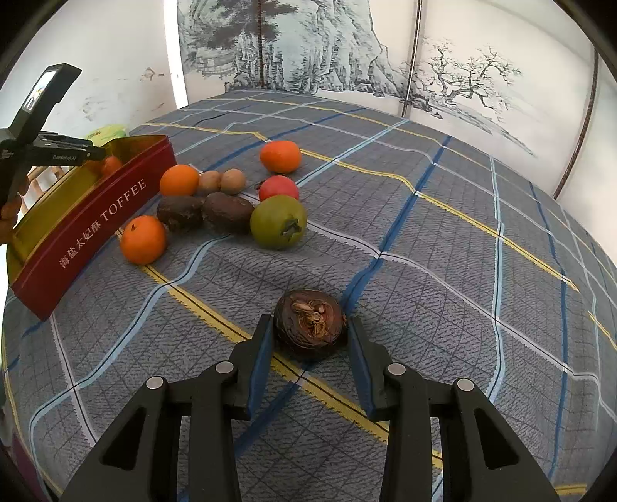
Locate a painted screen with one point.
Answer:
(308, 46)

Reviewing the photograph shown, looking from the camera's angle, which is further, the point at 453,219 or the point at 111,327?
the point at 453,219

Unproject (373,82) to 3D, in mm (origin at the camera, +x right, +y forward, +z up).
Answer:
(181, 510, 499)

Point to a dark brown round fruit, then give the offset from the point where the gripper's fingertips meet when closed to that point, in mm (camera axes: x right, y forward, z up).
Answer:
[311,323], offset (0, -24, 8)

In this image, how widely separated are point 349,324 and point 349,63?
0.713 metres

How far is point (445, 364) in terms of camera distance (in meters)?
0.112

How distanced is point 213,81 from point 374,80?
26.30 inches

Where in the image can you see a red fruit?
(278, 189)

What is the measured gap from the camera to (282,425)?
93 millimetres

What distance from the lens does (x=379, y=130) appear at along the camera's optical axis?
35.3 centimetres

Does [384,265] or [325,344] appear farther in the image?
[384,265]

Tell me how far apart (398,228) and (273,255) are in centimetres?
10.3

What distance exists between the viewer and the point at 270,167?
0.721 feet

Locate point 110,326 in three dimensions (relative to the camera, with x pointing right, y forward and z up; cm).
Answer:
(-13.6, 11.6, -4.5)

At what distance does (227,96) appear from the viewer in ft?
1.874

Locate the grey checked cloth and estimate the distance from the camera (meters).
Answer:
(462,251), 0.171 meters

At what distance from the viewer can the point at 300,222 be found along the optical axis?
0.489 feet

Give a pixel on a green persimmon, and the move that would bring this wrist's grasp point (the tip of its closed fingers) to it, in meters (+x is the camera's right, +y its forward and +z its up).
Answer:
(278, 221), offset (-0.019, 0.014, 0.061)

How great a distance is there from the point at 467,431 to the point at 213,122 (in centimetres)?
50.4

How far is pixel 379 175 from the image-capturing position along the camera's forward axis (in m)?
0.238

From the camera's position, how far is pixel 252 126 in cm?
33.7
